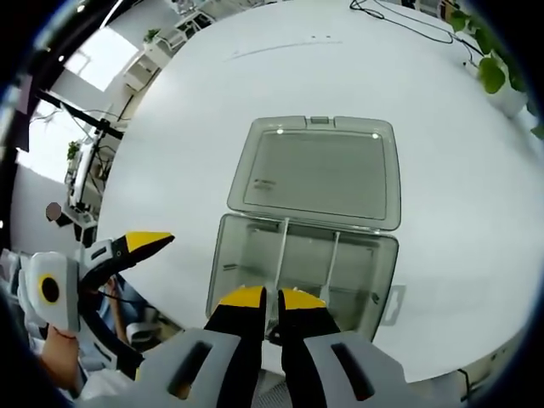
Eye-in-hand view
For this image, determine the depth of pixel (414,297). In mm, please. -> approximately 128 millimetres
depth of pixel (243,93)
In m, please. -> approximately 0.265 metres
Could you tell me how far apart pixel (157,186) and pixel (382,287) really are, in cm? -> approximately 37.1 centimetres
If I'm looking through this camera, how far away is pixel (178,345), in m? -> approximately 0.042 metres
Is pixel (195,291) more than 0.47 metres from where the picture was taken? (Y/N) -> N
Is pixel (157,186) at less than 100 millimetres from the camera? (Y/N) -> N
